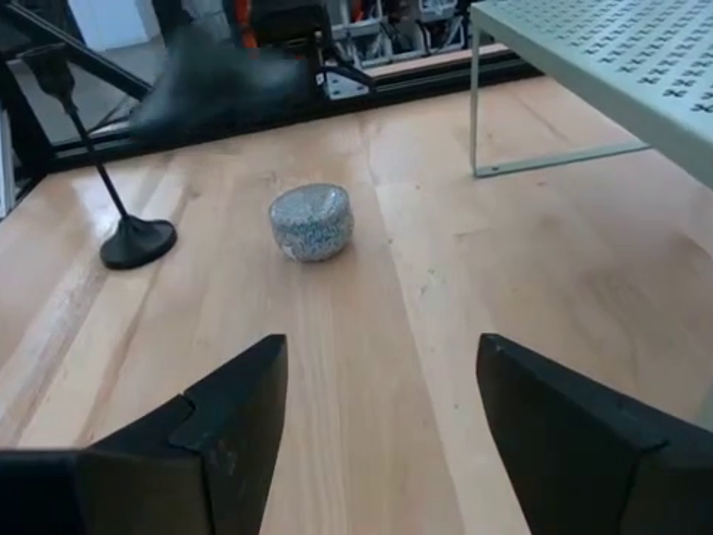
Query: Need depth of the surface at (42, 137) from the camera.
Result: 23.1 inches
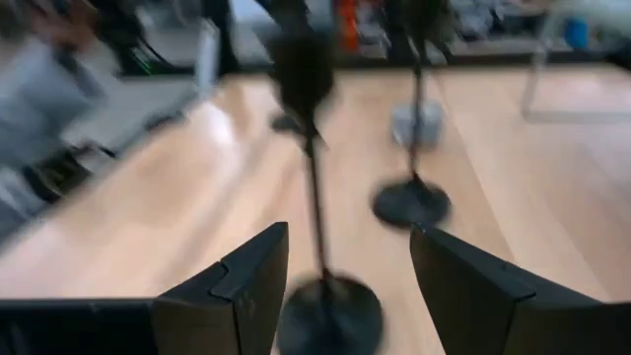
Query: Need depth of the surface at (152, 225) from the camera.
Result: 11.5 inches
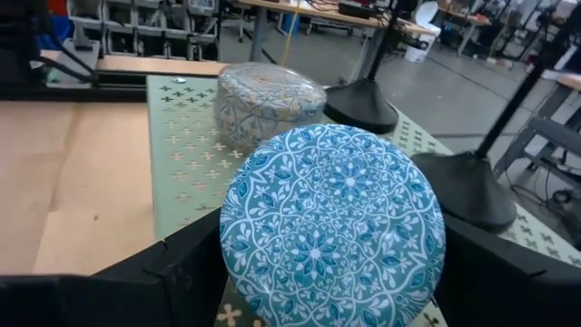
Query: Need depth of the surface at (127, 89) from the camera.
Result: 16.6 inches
